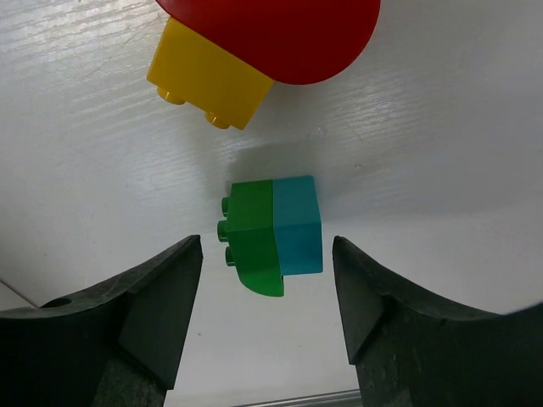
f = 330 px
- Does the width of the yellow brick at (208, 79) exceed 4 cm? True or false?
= false
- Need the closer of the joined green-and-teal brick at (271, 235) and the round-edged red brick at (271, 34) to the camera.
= round-edged red brick
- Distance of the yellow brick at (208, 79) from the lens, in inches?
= 3.7
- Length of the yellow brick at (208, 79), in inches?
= 1.2
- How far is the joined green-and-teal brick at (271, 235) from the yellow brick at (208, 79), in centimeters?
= 6.5
